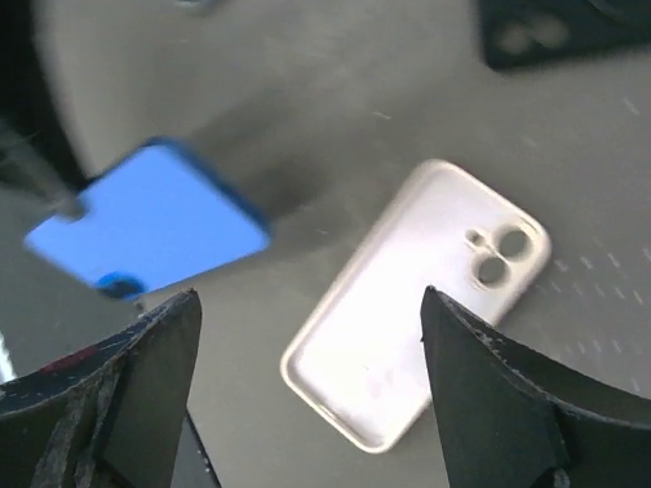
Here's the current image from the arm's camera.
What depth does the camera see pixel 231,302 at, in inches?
~12.2 in
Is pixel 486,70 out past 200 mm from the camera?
yes
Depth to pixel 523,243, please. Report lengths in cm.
~25.7 cm
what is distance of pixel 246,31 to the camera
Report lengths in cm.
~30.4 cm
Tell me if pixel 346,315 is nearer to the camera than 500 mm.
yes
